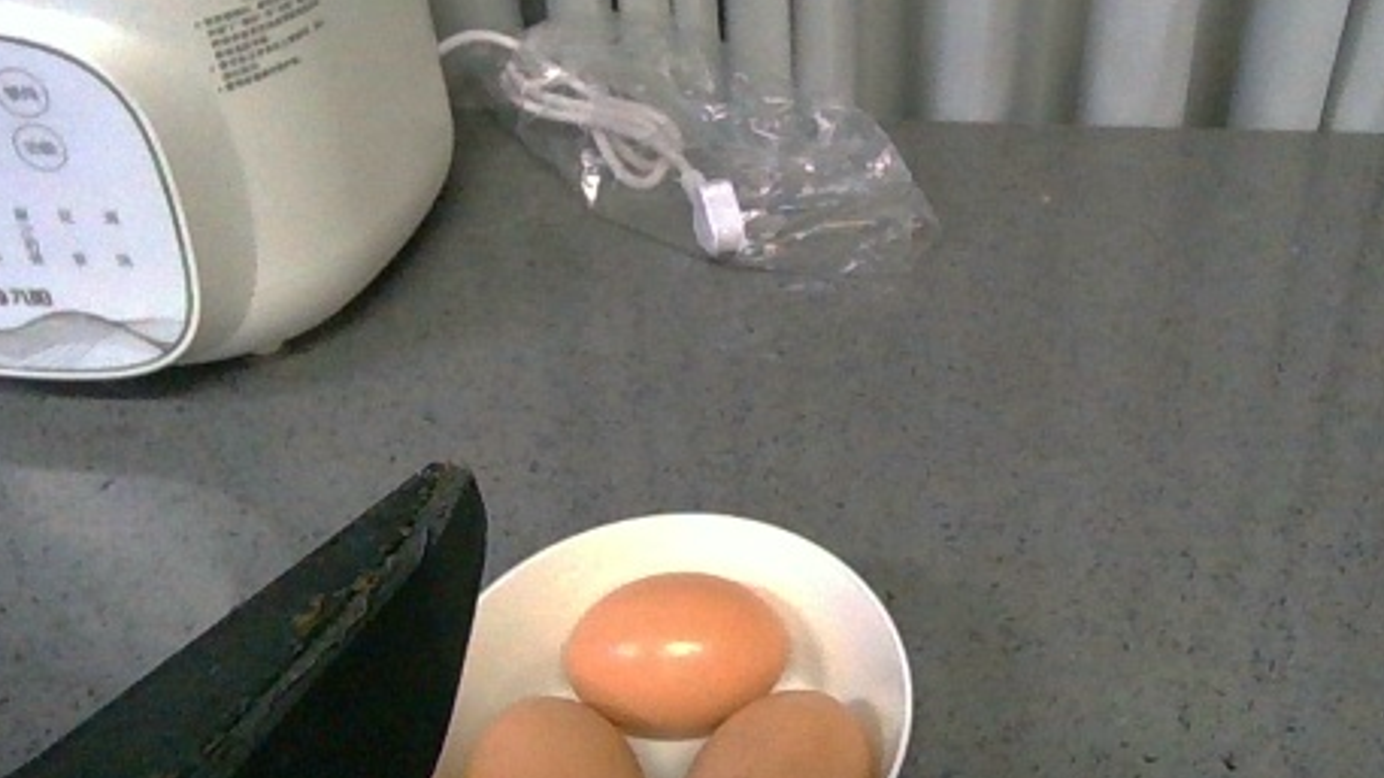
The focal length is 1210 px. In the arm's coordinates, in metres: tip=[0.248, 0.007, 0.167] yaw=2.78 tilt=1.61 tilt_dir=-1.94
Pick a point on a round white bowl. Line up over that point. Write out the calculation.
Round white bowl: pixel (846, 655)
Where the gripper would land: below the image
Error right in the image ≈ -0.013 m
Error up in the image ≈ 0.151 m
Image right, in the arm's axes = (cos(yaw), sin(yaw)) = (cos(2.78), sin(2.78)) = (-0.935, 0.354)
Image up, in the arm's axes = (-sin(yaw), cos(yaw)) = (-0.354, -0.935)
Move = error right × image right + error up × image up = -0.013 × (-0.935, 0.354) + 0.151 × (-0.354, -0.935) = (-0.041, -0.146) m
Target = tip + move = (0.248, 0.007) + (-0.041, -0.146) = (0.207, -0.139) m
Length of the move = √((-0.041)² + (-0.146)²) = 0.152 m
Lined up to begin with (within 0.02 m)? 0.152 ≥ 0.02, so no
